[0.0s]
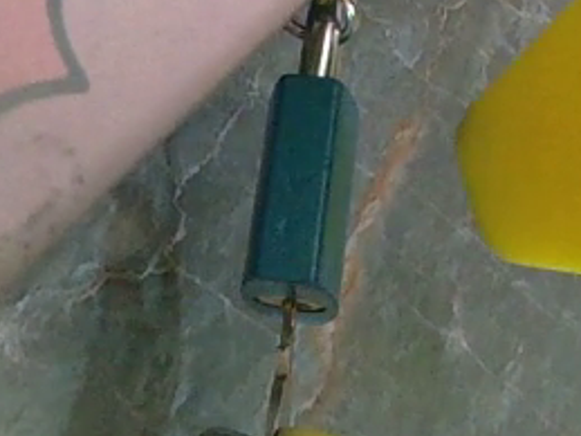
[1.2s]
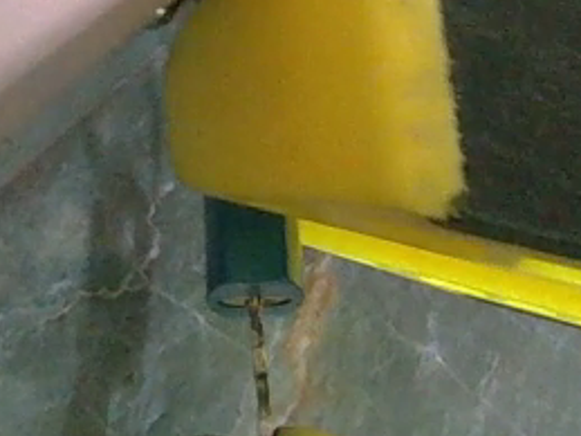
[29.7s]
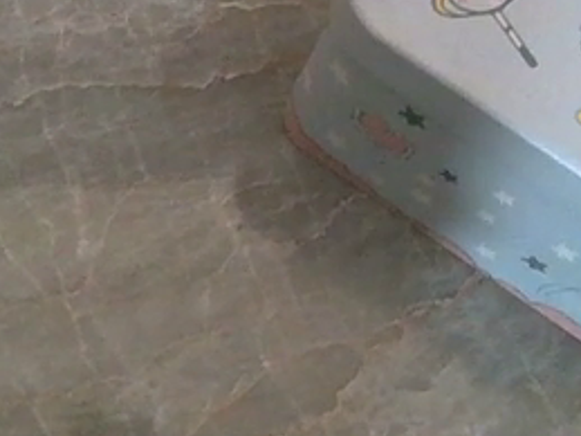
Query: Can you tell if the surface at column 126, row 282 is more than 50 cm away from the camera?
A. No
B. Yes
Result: A.
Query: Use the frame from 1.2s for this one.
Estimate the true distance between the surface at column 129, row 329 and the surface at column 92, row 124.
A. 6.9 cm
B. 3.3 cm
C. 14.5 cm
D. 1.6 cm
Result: B.
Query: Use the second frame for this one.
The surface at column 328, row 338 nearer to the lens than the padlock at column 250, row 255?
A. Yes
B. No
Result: B.
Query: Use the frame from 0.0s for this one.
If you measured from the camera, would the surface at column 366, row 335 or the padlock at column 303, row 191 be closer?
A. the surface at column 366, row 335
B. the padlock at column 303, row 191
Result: B.
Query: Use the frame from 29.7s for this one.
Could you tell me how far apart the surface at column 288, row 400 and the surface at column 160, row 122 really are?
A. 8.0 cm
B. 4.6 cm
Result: A.
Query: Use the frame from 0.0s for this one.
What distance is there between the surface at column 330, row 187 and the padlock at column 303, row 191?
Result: 0.4 cm
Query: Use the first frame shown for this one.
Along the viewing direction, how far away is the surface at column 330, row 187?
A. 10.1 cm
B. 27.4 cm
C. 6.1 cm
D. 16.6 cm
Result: A.
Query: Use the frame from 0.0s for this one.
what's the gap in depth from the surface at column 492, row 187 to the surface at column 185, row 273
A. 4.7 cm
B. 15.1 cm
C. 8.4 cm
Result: A.
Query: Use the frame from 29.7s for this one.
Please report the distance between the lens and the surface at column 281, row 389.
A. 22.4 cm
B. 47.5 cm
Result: A.
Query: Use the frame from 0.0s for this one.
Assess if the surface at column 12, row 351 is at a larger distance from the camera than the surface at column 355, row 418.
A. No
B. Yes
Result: A.
